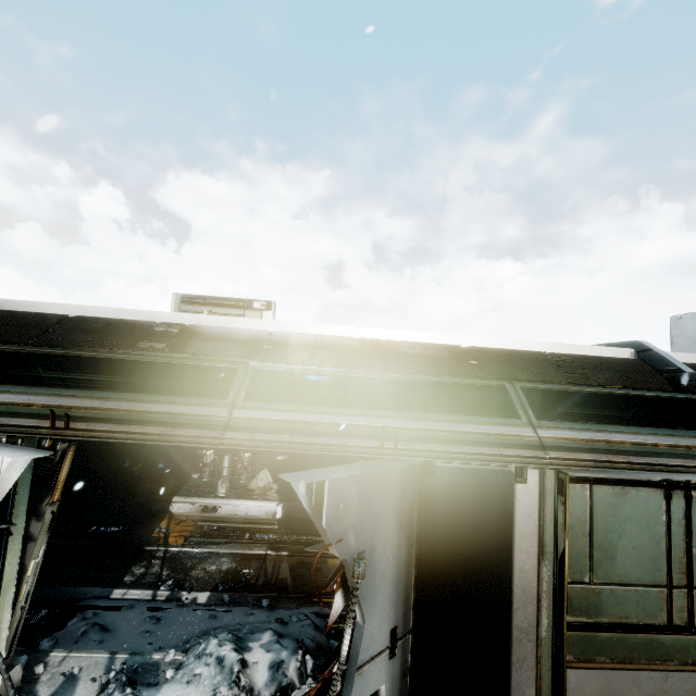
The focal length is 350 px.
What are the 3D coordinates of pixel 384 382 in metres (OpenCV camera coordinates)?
(1.15, 1.08, 11.01)

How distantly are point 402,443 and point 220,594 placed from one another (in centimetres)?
488

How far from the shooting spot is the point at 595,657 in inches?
135

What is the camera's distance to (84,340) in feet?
18.4

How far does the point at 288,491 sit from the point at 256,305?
557 centimetres

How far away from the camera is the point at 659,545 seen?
3562mm

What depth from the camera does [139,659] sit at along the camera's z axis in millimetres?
4152

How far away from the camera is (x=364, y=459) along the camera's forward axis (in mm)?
11719

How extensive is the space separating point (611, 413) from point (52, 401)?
13832 millimetres

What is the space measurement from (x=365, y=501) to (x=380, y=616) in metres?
1.07

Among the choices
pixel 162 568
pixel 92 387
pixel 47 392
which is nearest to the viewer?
pixel 47 392

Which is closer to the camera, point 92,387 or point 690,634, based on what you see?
point 690,634

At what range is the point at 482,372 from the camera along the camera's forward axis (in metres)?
5.92

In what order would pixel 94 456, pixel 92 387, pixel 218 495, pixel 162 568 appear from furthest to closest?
pixel 94 456 → pixel 92 387 → pixel 218 495 → pixel 162 568

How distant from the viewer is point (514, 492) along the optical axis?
3670 mm

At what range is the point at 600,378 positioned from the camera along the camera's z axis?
6051 mm

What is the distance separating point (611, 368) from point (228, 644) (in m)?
7.39

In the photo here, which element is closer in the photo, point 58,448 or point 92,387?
point 58,448

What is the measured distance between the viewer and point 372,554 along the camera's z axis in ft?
9.95

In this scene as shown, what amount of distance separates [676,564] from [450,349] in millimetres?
3899

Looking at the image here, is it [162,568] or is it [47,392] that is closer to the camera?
[47,392]

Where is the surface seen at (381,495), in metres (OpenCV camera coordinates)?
(0.30, 1.32, 3.12)

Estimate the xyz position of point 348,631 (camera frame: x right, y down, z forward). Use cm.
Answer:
(0, 223, 274)
